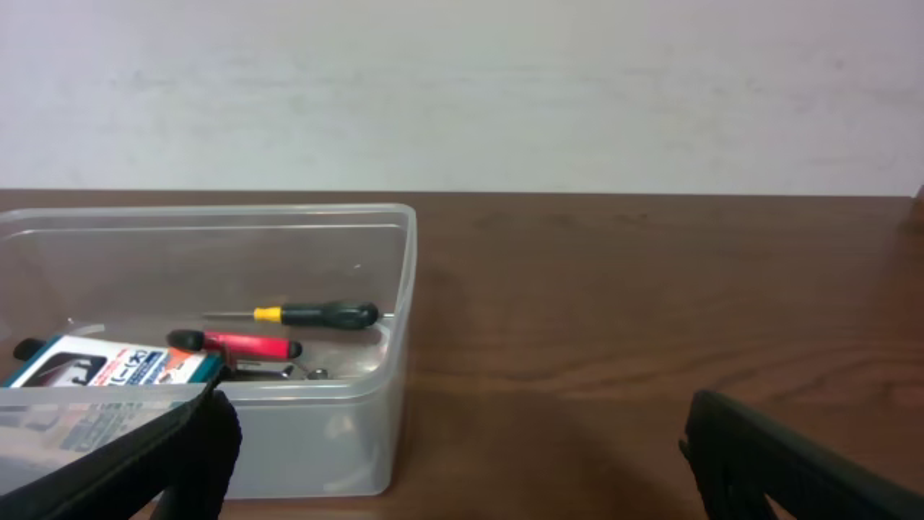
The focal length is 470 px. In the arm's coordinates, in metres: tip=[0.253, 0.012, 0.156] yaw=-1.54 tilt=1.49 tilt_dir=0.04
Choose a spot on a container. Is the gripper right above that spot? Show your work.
Container: at (113, 272)
Going straight down, the gripper lands: below the picture
Gap right in the picture ~ -0.274 m
Gap up in the picture ~ 0.242 m
Picture right, in the arm's axes = (cos(yaw), sin(yaw)) = (cos(-1.54), sin(-1.54)) = (0.031, -1.000)
Picture up, in the arm's axes = (-sin(yaw), cos(yaw)) = (1.000, 0.031)
Move = gap right * picture right + gap up * picture up = -0.274 * (0.031, -1.000) + 0.242 * (1.000, 0.031) = (0.234, 0.282) m
New position = tip + move = (0.253, 0.012) + (0.234, 0.282) = (0.487, 0.294) m
Length of the move = sqrt(0.234**2 + 0.282**2) = 0.366 m
Lined up (within 0.02 m)? 0.366 >= 0.02, so no
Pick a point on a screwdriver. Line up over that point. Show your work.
Screwdriver: at (335, 315)
Going straight down, the gripper lands: below the picture
Gap right in the picture ~ -0.103 m
Gap up in the picture ~ 0.233 m
Picture right, in the arm's axes = (cos(yaw), sin(yaw)) = (cos(-1.54), sin(-1.54)) = (0.031, -1.000)
Picture up, in the arm's axes = (-sin(yaw), cos(yaw)) = (1.000, 0.031)
Move = gap right * picture right + gap up * picture up = -0.103 * (0.031, -1.000) + 0.233 * (1.000, 0.031) = (0.230, 0.110) m
New position = tip + move = (0.253, 0.012) + (0.230, 0.110) = (0.483, 0.122) m
Length of the move = sqrt(0.230**2 + 0.110**2) = 0.255 m
Lined up already (within 0.02 m)? 0.255 >= 0.02, so no
